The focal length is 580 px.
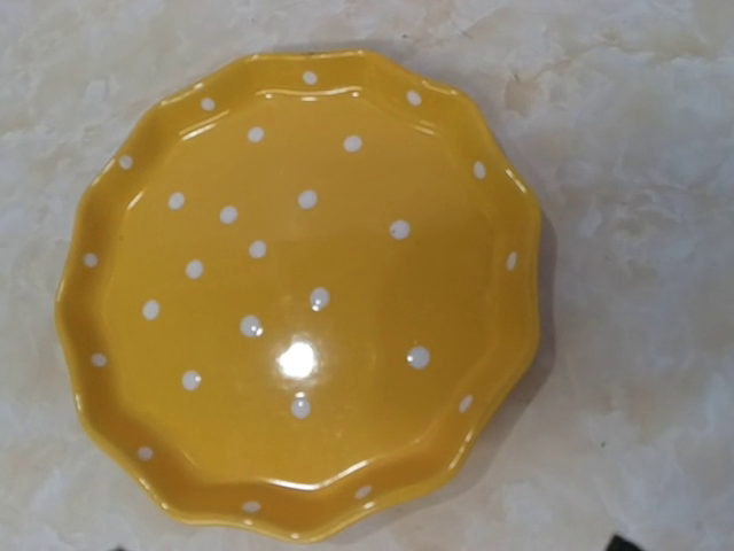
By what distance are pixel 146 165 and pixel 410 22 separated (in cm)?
14.0

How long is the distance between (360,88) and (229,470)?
0.164 m

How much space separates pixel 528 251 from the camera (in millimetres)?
199

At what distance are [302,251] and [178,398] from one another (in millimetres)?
77

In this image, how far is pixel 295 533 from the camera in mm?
189

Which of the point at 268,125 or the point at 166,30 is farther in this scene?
the point at 166,30

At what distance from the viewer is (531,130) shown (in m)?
0.237

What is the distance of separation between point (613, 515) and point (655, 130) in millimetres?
155

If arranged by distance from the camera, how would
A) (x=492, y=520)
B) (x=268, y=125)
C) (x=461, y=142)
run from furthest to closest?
(x=268, y=125)
(x=461, y=142)
(x=492, y=520)

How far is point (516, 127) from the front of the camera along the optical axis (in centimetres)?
23.9

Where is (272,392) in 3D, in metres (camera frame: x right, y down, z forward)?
(-0.034, 0.044, 0.218)

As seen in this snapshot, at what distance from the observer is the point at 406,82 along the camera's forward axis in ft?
0.752

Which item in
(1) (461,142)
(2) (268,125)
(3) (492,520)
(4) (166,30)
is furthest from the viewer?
(4) (166,30)

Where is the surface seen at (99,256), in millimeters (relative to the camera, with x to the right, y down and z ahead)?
(-115, -9, 243)

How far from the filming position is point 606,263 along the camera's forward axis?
0.216 metres

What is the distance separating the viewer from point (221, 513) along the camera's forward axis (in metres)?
0.197

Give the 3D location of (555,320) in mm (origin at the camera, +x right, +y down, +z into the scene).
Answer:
(73, 17, 214)

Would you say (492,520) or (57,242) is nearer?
(492,520)

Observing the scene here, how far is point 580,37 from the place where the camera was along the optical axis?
24.5 centimetres

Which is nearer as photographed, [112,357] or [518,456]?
[518,456]

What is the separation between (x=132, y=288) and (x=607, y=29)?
241mm

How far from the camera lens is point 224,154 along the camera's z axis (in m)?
0.250

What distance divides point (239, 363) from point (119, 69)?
0.181 metres
